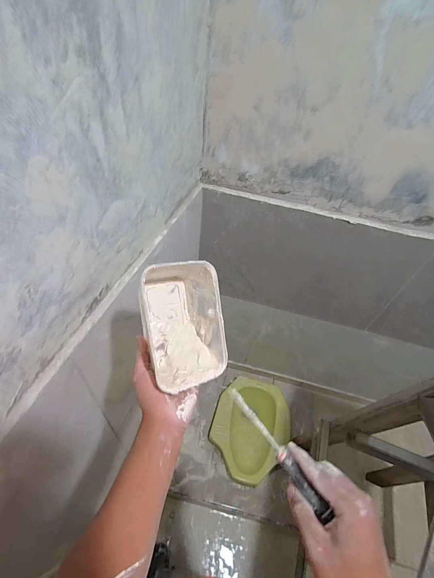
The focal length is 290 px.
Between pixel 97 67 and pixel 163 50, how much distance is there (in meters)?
0.18

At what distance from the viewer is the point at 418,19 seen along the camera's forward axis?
0.53 meters

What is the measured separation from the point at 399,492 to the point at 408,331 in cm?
76.1

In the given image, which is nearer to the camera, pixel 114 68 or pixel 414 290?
pixel 114 68

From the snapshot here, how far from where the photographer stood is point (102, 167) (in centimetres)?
42.6

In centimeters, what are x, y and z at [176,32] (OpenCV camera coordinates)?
(-7.0, -44.6, 50.3)

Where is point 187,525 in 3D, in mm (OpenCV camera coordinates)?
(-117, 948, 1162)

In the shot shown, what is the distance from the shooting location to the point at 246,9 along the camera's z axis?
579mm

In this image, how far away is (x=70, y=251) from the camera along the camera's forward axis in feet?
1.36

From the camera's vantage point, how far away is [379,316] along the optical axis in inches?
42.19

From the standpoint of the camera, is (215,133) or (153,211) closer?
(153,211)

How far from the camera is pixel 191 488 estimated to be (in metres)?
1.20

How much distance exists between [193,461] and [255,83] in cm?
137.5

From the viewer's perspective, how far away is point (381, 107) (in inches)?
25.23

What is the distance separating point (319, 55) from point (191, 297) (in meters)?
0.58

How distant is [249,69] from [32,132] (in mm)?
549

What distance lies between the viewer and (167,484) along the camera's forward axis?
0.37m

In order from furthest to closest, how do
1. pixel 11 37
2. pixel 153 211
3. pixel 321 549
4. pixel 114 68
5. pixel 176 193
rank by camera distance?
pixel 176 193
pixel 153 211
pixel 114 68
pixel 321 549
pixel 11 37

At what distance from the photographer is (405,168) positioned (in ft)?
2.34

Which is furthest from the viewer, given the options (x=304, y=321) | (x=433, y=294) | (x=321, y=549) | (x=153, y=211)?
(x=304, y=321)

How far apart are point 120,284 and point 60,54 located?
0.36 m

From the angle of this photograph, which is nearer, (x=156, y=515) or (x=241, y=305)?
(x=156, y=515)

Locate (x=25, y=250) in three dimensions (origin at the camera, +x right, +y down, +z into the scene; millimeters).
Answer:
(-225, -46, 342)
